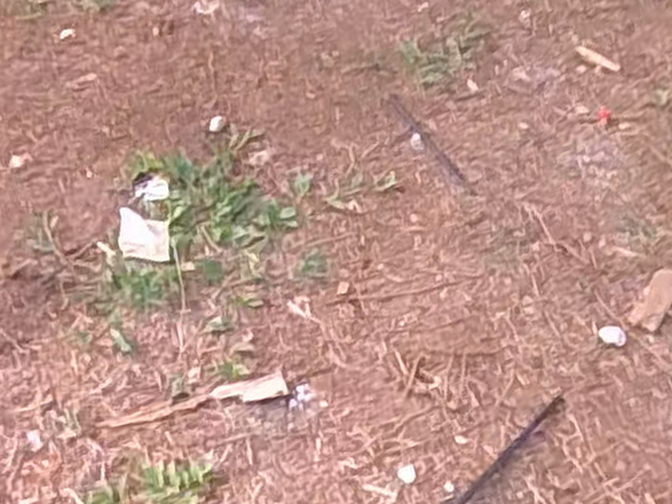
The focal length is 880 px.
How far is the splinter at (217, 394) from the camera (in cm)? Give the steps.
Opposite edges: (100, 425), (286, 382)
True size ≈ 15.1 cm
Apparent size = √((286 - 100)² + (425 - 382)²) = 191 px
Depth = focal length · true size / apparent size = 880 · 15.1 / 191 = 69.6 cm
